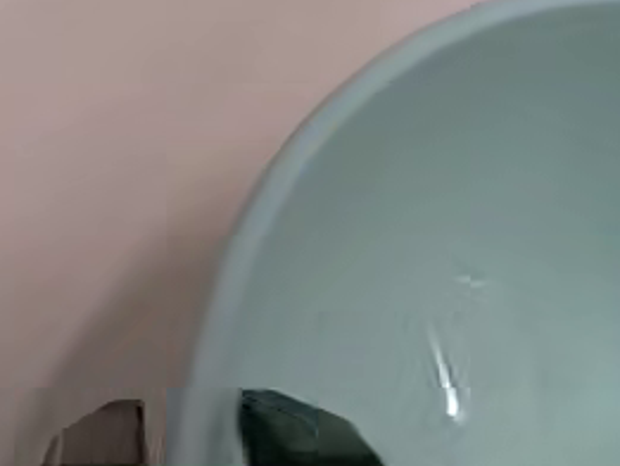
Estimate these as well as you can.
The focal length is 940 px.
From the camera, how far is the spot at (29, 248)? That's 0.130 m.
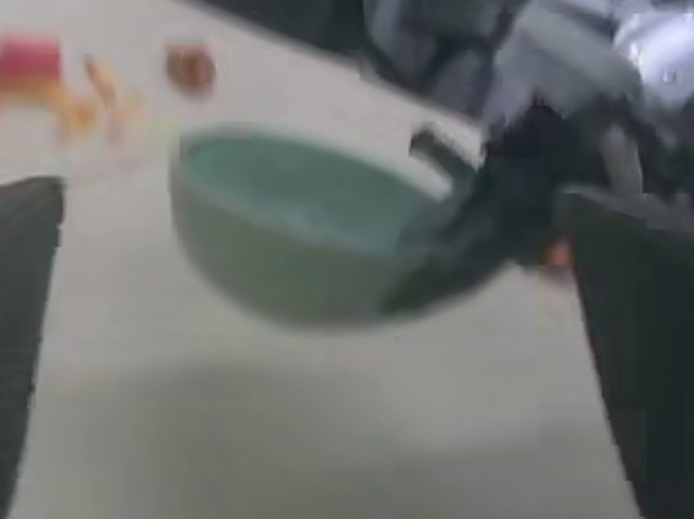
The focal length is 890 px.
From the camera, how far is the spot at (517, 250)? That's 0.339 m.
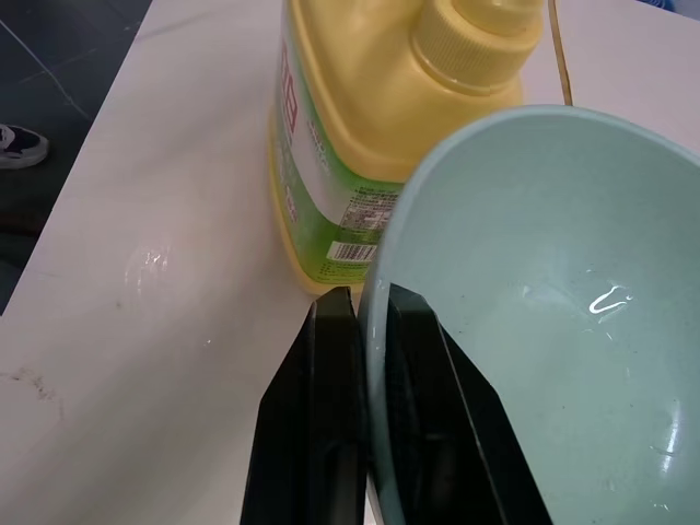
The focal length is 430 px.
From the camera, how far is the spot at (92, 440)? That's 0.197 m.
